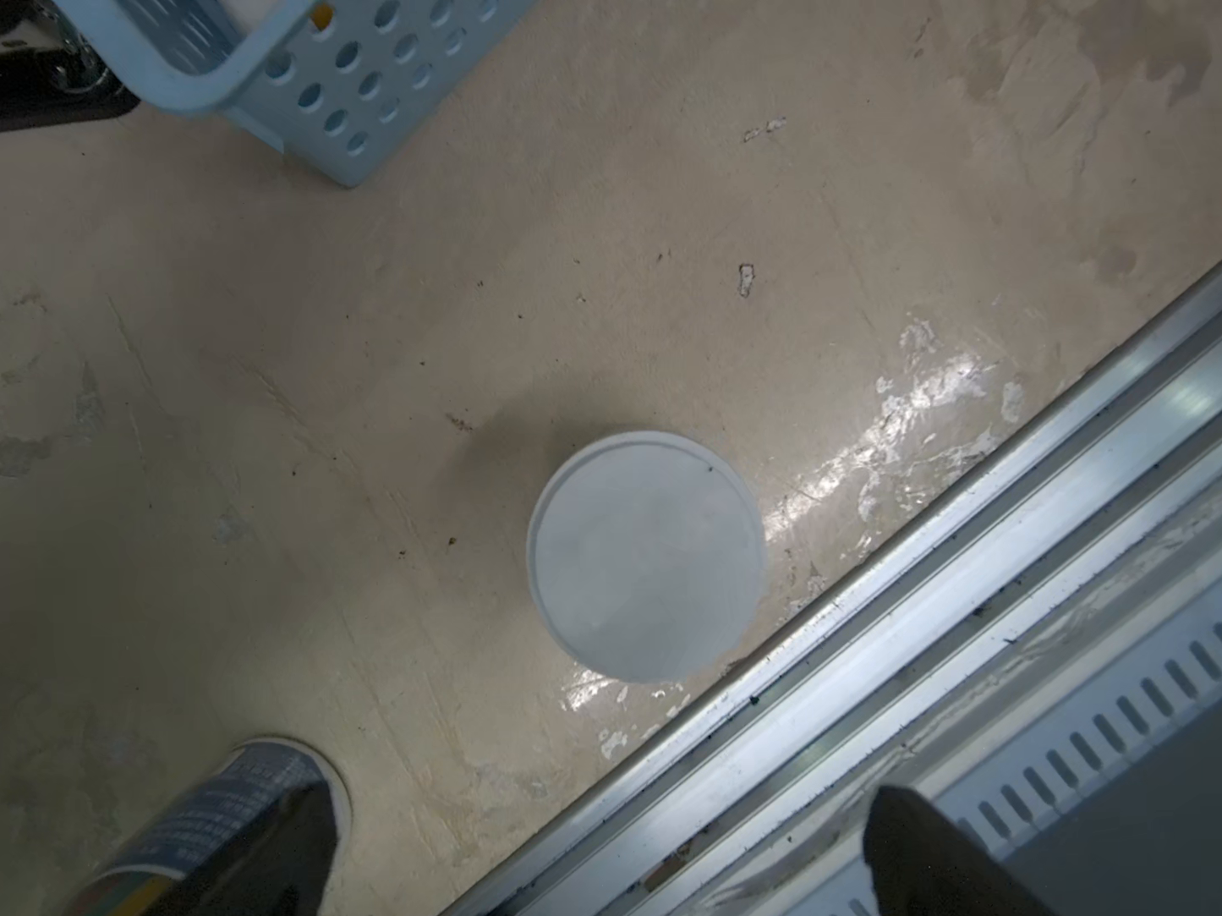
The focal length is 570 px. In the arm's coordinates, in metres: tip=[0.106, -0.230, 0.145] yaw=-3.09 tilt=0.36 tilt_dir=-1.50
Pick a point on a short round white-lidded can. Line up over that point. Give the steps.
Short round white-lidded can: pixel (648, 555)
Where the gripper would land: (611, 667)
Offset right in the image ≈ 0.010 m
Offset up in the image ≈ 0.028 m
Image right, in the arm's axes = (cos(yaw), sin(yaw)) = (cos(-3.09), sin(-3.09)) = (-0.999, -0.052)
Image up, in the arm's axes = (-sin(yaw), cos(yaw)) = (0.052, -0.999)
Move = offset right × image right + offset up × image up = 0.010 × (-0.999, -0.052) + 0.028 × (0.052, -0.999) = (-0.009, -0.028) m
Target = tip + move = (0.106, -0.230) + (-0.009, -0.028) = (0.097, -0.258) m
Distance to move = √((-0.009)² + (-0.028)²) = 0.029 m
Already lined up (within 0.02 m)? 0.029 ≥ 0.02, so no
